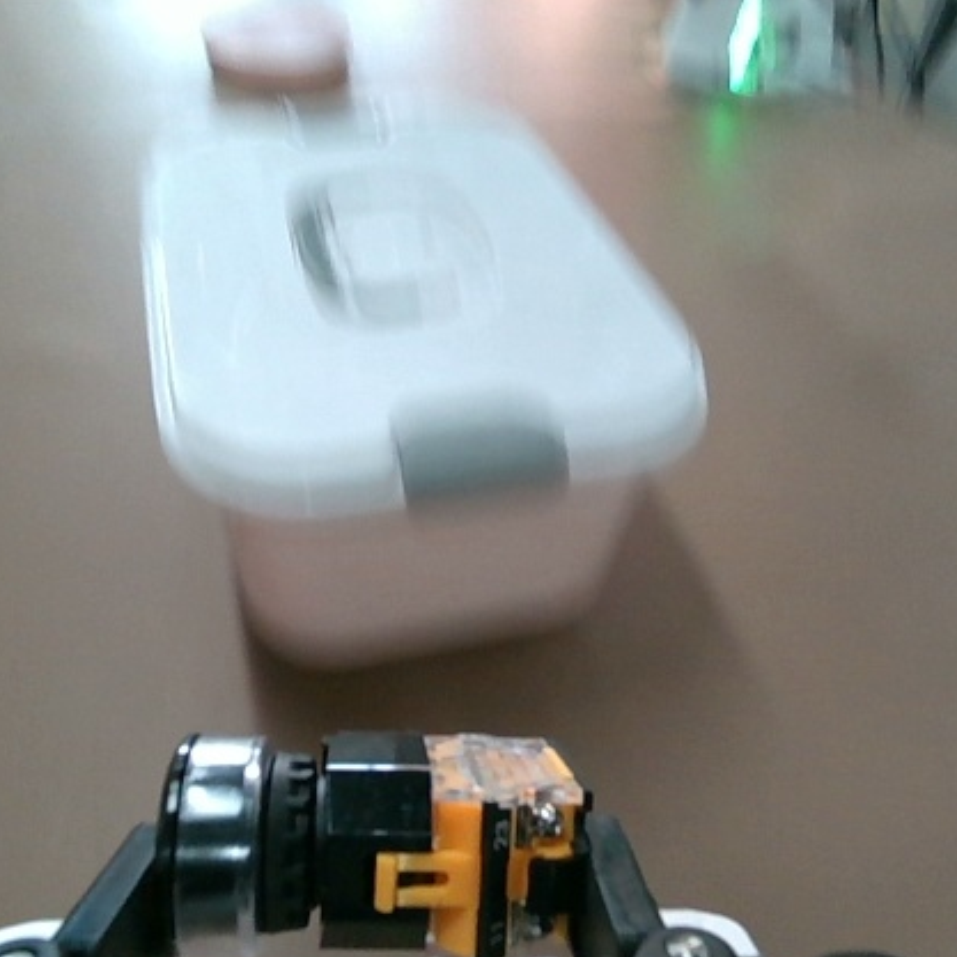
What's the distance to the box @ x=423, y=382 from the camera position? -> 39.2 centimeters.
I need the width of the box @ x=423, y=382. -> 24.8 centimeters.
